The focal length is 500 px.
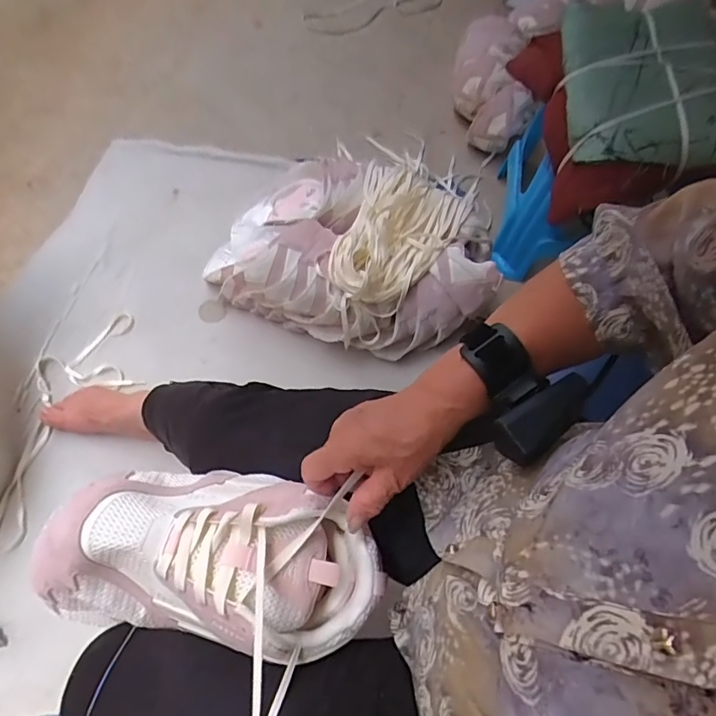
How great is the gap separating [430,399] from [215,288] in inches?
25.66

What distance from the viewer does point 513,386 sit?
33.8cm

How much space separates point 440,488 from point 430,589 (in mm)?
84

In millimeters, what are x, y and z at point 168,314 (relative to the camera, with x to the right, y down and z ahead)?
(-341, -77, 895)

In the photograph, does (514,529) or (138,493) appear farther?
(138,493)

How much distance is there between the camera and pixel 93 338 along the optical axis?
862mm

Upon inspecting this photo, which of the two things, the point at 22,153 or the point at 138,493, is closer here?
the point at 138,493

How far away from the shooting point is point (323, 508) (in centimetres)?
37.7

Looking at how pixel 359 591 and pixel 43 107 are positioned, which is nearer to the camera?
pixel 359 591

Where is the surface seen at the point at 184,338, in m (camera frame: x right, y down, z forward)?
(-0.302, -0.035, 0.869)

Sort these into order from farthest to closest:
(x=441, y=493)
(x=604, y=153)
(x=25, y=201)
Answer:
(x=25, y=201)
(x=604, y=153)
(x=441, y=493)

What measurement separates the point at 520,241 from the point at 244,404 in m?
0.646

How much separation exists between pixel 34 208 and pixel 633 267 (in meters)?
1.074

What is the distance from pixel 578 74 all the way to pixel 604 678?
80.9 centimetres

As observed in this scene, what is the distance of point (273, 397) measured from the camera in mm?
476

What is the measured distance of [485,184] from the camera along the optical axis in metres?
1.083

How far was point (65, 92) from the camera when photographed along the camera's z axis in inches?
43.82

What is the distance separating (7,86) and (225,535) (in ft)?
4.269

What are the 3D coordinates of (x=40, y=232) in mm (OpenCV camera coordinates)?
(-605, -239, 949)

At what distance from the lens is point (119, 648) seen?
13.70 inches

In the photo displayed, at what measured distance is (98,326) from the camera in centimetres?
86.8

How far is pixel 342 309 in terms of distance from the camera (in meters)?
0.761

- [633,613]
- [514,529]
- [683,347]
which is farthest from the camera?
[683,347]
